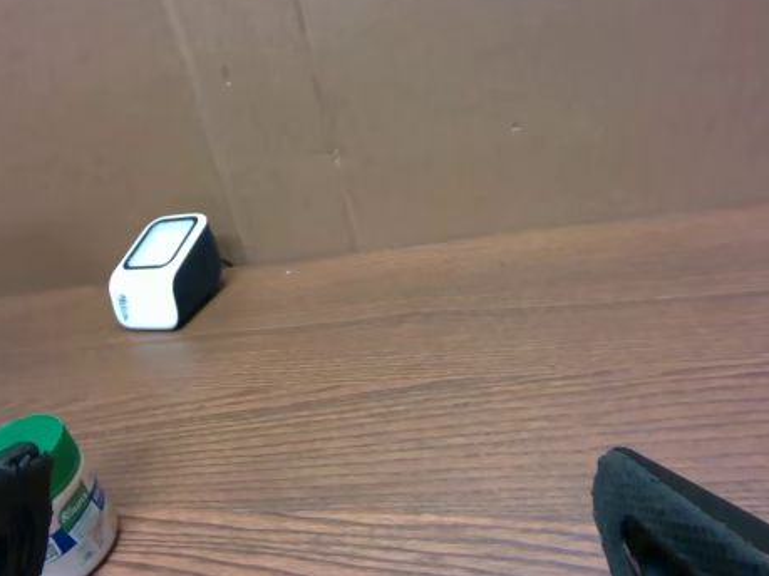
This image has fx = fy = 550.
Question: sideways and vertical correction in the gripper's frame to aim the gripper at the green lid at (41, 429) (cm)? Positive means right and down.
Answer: [-17.2, 14.1]

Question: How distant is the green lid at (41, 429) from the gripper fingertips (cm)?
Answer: 28.3

